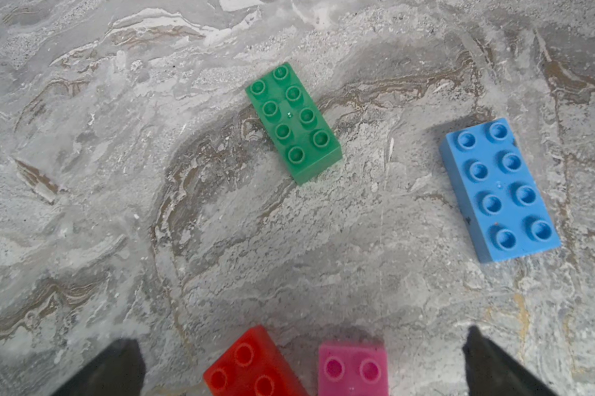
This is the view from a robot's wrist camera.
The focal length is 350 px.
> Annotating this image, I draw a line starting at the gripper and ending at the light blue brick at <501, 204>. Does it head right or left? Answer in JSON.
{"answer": "right"}
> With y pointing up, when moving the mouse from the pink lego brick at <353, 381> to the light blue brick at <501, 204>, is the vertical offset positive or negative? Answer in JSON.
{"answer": "positive"}
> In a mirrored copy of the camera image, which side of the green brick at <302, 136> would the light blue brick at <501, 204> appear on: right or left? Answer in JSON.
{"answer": "left"}
